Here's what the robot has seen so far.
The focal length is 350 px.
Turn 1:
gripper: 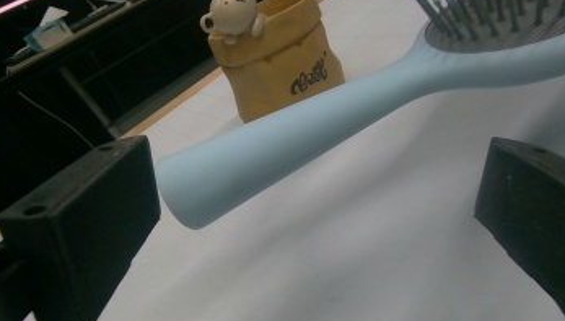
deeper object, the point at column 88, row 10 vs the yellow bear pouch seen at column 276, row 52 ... the point at column 88, row 10
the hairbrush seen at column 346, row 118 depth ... 0.120 metres
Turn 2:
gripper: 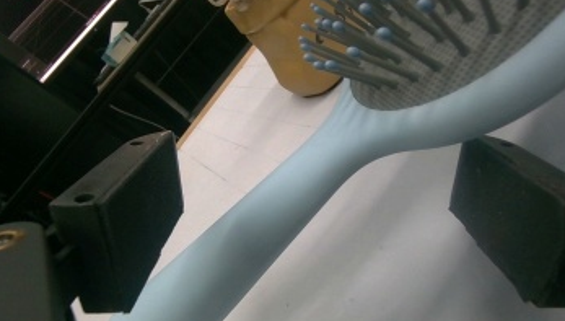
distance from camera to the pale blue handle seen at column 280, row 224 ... 0.103 metres
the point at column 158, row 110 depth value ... 1.607 metres
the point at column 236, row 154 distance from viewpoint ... 0.292 metres
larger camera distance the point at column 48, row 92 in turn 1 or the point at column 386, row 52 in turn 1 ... the point at column 48, row 92 in turn 1
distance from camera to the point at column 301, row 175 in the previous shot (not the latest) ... 0.216 metres
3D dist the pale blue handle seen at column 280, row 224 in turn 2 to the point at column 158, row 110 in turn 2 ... 1.619 metres
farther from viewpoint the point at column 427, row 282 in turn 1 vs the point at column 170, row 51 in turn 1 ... the point at column 170, row 51 in turn 1
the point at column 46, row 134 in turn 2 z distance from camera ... 1.518 metres
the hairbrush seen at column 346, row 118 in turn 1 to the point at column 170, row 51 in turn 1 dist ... 1.739 metres
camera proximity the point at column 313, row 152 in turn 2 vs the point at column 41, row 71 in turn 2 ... the point at column 313, row 152 in turn 2
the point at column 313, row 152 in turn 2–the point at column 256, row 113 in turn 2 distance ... 0.217 metres
